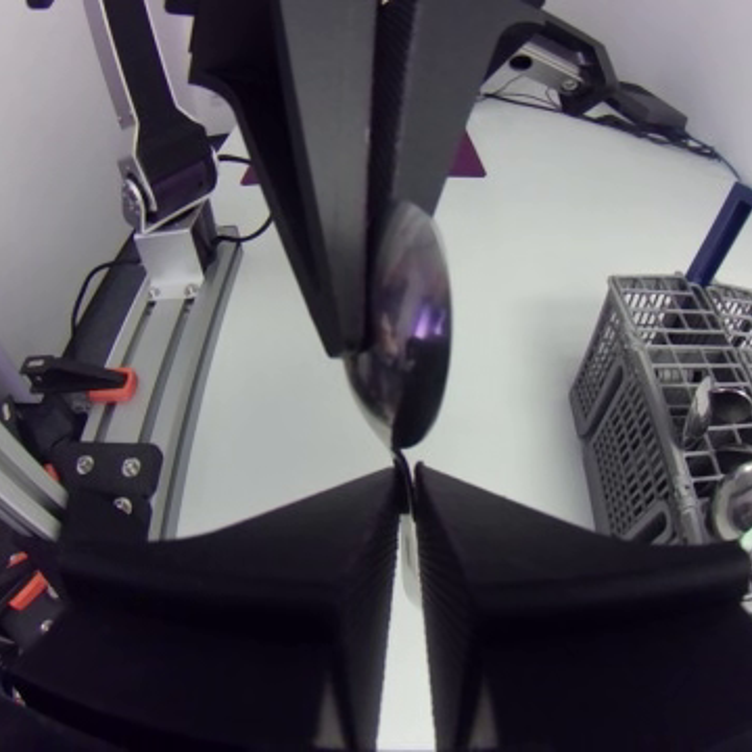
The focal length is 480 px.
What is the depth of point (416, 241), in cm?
7.2
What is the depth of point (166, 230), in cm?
36.3
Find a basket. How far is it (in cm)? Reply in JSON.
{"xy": [686, 333], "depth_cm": 25.6}
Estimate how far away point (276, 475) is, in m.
0.32
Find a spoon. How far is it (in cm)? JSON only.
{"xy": [397, 368], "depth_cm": 7.6}
